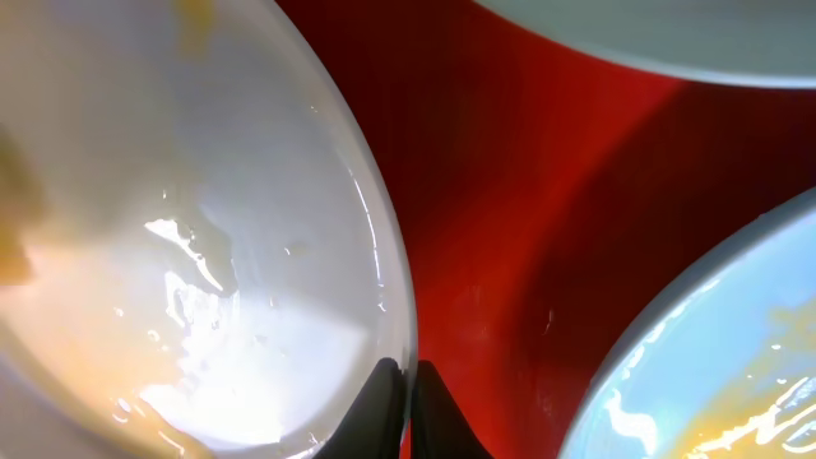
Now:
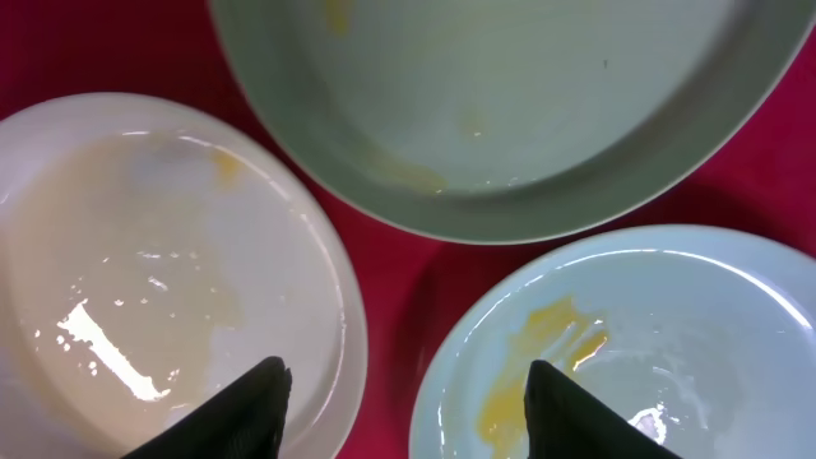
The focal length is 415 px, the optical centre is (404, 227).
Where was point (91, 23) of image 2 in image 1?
out of view
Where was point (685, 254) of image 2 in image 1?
out of view
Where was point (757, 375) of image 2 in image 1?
out of view
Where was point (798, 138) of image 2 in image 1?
out of view
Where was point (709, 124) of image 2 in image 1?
out of view
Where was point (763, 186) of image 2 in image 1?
out of view
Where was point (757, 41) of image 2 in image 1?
out of view
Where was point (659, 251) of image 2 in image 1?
out of view
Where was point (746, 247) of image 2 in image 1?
out of view
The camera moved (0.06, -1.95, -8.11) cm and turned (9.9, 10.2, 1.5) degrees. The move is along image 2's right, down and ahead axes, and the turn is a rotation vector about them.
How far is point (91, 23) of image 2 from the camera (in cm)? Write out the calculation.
In image 1: out of view, so can't triangulate
Depth: about 16.8 cm
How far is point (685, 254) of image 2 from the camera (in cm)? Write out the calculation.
In image 1: out of view, so can't triangulate
Depth: about 15.7 cm
